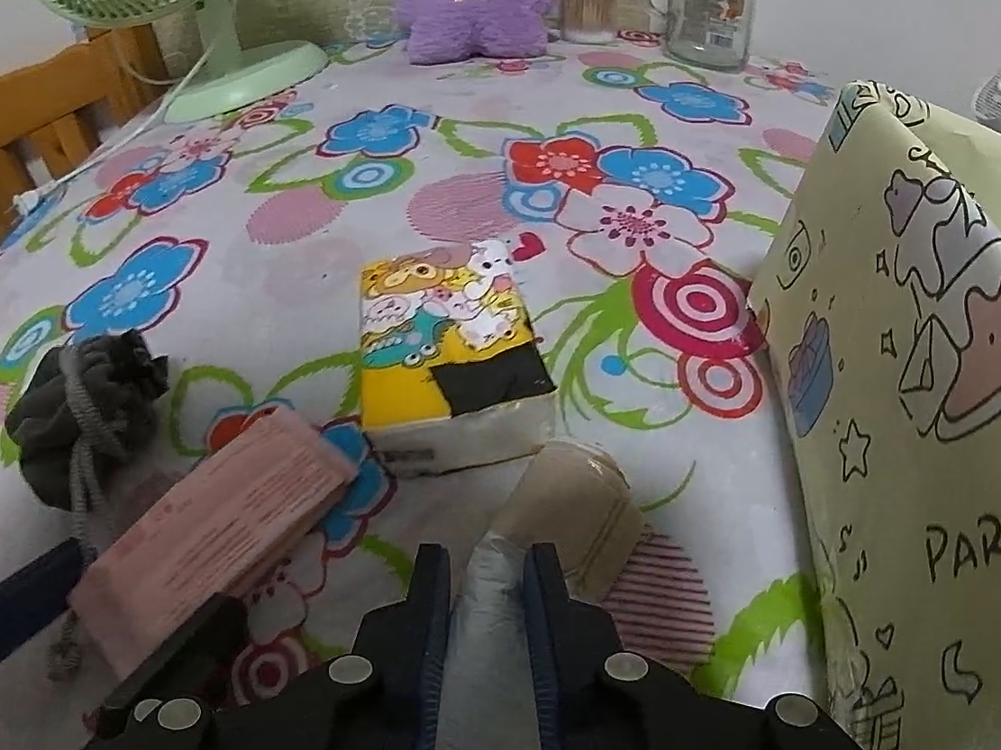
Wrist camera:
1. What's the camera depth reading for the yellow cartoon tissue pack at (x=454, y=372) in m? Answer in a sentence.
It's about 0.147 m away.
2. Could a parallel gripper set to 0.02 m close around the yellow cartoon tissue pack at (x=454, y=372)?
no
